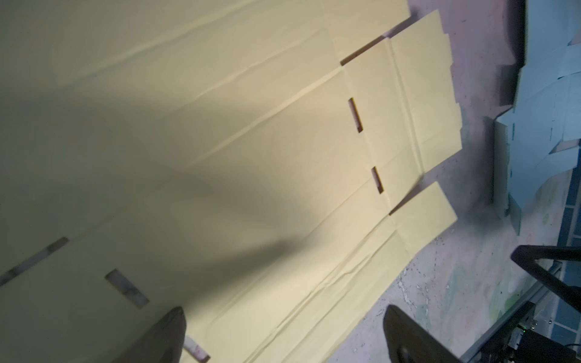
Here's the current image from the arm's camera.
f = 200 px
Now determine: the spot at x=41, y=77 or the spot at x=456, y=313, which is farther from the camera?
spot at x=456, y=313
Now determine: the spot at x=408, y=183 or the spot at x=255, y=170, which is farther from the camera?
spot at x=408, y=183
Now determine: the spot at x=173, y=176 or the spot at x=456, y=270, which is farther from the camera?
spot at x=456, y=270
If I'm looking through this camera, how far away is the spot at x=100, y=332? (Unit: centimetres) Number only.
8.5
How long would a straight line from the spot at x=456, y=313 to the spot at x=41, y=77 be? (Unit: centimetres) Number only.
38.8
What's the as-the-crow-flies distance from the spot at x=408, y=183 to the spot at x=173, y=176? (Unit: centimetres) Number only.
16.7
